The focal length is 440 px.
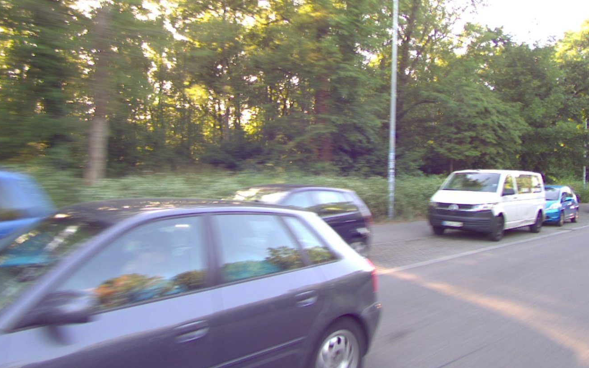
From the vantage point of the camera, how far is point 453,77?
81.3ft

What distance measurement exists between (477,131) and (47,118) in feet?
61.0

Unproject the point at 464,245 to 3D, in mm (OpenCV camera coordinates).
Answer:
(4066, 1432, 11047)

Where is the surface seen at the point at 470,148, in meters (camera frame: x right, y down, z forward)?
(8.60, -1.71, 22.61)

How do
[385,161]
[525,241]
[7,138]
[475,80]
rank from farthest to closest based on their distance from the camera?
[475,80]
[385,161]
[525,241]
[7,138]

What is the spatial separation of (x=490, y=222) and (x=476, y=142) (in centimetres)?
1208

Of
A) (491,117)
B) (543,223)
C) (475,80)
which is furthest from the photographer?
(475,80)

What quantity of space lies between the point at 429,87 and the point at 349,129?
909 cm

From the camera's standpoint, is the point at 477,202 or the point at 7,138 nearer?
the point at 7,138

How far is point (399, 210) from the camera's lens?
1709cm

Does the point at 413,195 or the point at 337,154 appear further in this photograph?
the point at 337,154

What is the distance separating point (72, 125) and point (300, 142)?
31.7ft

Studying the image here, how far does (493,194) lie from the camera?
1364cm

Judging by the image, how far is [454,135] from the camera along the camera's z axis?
903 inches

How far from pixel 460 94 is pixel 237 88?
11919 mm

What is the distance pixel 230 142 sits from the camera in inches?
726

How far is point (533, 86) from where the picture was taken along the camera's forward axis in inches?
986

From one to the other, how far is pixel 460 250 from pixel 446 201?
2.76 meters

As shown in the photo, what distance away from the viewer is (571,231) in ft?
48.6

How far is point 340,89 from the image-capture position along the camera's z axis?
55.3ft

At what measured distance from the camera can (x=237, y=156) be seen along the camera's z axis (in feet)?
61.2

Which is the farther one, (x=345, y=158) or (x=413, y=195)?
(x=345, y=158)

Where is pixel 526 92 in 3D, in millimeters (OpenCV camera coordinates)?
(12688, -4862, 25450)
